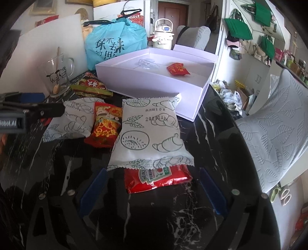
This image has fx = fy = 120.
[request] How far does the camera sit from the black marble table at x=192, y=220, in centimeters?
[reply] The camera is 9.1 centimeters from the black marble table at x=192, y=220.
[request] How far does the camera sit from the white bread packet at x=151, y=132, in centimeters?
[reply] The camera is 11.1 centimeters from the white bread packet at x=151, y=132.
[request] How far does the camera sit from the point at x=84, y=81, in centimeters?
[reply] The camera is 17.7 centimeters from the point at x=84, y=81.
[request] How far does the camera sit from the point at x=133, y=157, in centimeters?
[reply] The camera is 10.8 centimeters from the point at x=133, y=157.
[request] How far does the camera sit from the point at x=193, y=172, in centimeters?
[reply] The camera is 12.8 centimeters from the point at x=193, y=172.
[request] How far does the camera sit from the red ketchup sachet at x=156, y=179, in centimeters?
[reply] The camera is 11.4 centimeters from the red ketchup sachet at x=156, y=179.
